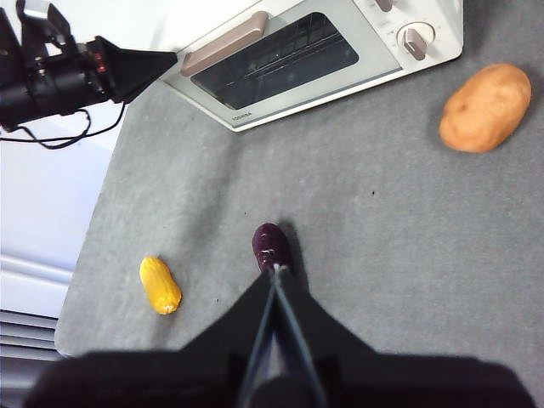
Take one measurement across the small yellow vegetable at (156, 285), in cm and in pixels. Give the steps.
Real size ~ 4.7 cm
Edges: (145, 290), (173, 278)
Size in pixels = sqrt((173 - 145)**2 + (290 - 278)**2) = 30 px
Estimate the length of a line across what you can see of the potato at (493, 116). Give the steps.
Real size ~ 6.5 cm
Edges: (462, 86), (511, 134)
Size in pixels = sqrt((511 - 462)**2 + (134 - 86)**2) = 69 px
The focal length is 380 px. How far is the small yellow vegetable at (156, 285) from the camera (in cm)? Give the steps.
Depth = focal length * real size / size in pixels = 380 * 4.7 / 30 = 59.5 cm
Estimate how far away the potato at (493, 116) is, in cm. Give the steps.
Depth = focal length * real size / size in pixels = 380 * 6.5 / 69 = 35.8 cm
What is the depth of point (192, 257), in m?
0.640
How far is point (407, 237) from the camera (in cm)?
41.1
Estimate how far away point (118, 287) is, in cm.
75.1
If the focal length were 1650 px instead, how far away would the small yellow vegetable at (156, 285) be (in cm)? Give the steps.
Depth = focal length * real size / size in pixels = 1650 * 4.7 / 30 = 258.5 cm
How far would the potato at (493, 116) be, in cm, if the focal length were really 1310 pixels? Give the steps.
Depth = focal length * real size / size in pixels = 1310 * 6.5 / 69 = 123.4 cm
